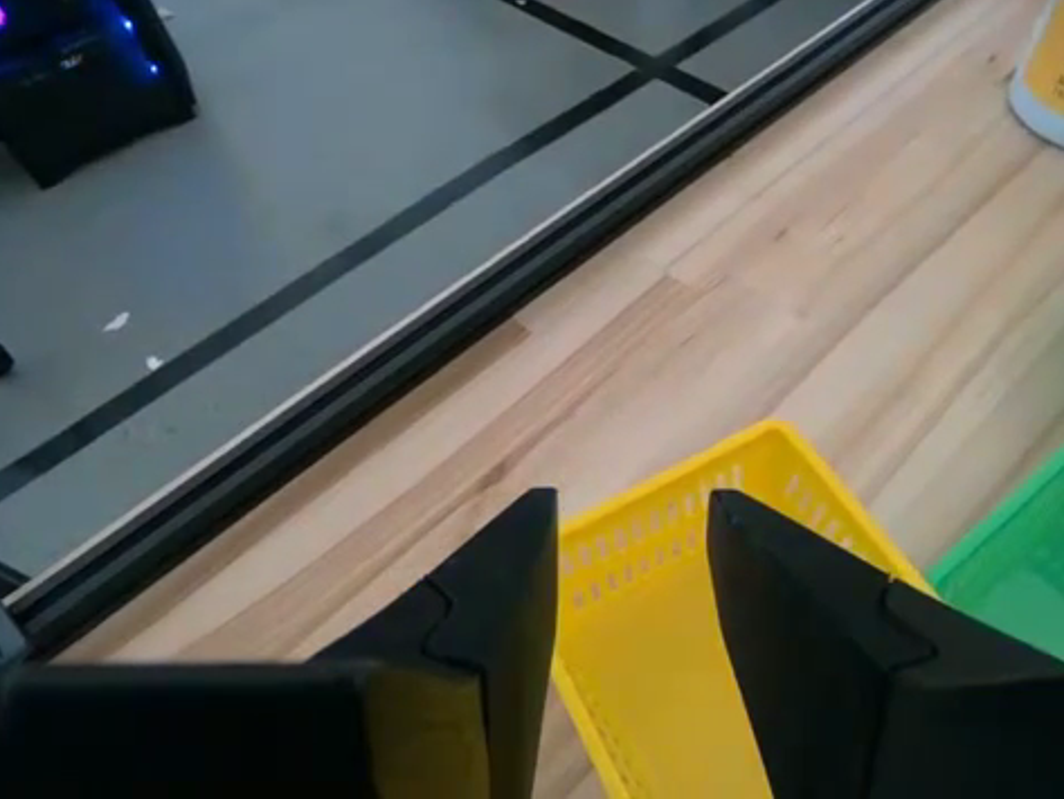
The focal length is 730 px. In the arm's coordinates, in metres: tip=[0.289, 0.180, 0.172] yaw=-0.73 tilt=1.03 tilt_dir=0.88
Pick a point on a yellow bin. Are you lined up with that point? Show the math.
Yellow bin: pixel (682, 572)
Where the gripper would land, going straight down: (636, 787)
Error right in the image ≈ 0.022 m
Error up in the image ≈ 0.072 m
Image right, in the arm's axes = (cos(yaw), sin(yaw)) = (cos(-0.73), sin(-0.73)) = (0.745, -0.667)
Image up, in the arm's axes = (-sin(yaw), cos(yaw)) = (0.667, 0.745)
Move = error right × image right + error up × image up = 0.022 × (0.745, -0.667) + 0.072 × (0.667, 0.745) = (0.064, 0.039) m
Goal = tip + move = (0.289, 0.180) + (0.064, 0.039) = (0.353, 0.219) m
Distance to move = √(0.064² + 0.039²) = 0.075 m
Lined up (within 0.02 m)? 0.075 ≥ 0.02, so no
